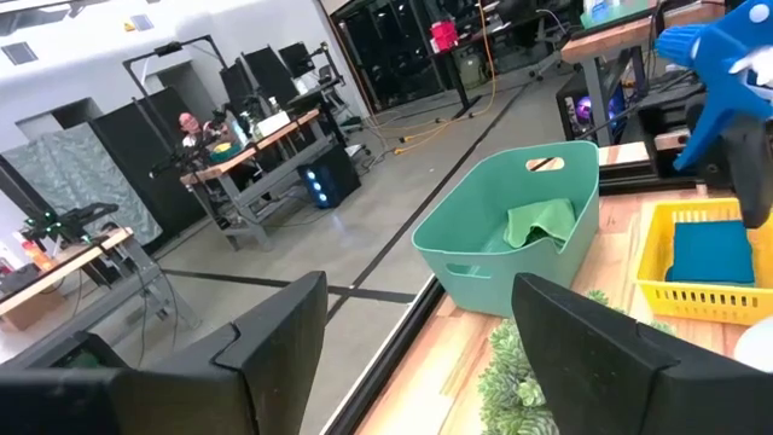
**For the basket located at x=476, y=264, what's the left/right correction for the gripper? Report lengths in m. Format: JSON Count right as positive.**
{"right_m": 0.088}

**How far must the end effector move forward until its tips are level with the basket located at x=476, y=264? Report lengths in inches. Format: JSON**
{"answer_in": 12.0}

